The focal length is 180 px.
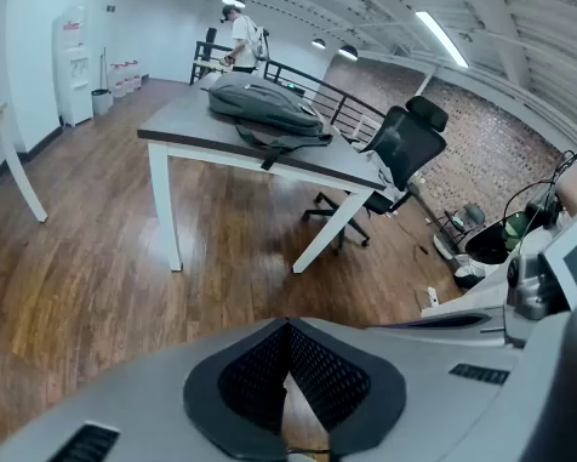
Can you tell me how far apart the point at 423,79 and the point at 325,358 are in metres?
5.028

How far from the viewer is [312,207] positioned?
5.455ft

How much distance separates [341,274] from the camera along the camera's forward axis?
129.0 cm

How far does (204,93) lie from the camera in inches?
23.85

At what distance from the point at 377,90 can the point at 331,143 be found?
489.2 cm

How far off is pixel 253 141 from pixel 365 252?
141.7 cm

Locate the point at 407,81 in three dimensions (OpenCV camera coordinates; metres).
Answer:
(2.717, -3.353, 2.942)

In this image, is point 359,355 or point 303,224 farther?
point 303,224

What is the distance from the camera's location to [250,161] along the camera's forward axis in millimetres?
473

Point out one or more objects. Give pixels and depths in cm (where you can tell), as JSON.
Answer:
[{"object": "black swivel chair", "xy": [405, 141], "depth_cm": 116.4}, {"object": "wooden floor", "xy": [87, 244]}, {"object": "white-legged desk", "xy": [198, 138], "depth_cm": 38.2}, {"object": "bag", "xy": [262, 109], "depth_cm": 52.1}]

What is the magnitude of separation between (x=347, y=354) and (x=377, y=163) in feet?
4.629

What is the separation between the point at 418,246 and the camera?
2.042 metres

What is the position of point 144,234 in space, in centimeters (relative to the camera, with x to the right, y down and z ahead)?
(-83.5, 3.0, 90.8)

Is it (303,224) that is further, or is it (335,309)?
(303,224)

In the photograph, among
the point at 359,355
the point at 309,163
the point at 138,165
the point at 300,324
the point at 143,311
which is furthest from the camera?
the point at 138,165

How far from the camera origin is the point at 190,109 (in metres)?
0.468

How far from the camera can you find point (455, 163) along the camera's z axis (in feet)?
8.090

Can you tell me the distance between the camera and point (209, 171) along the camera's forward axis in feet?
4.725
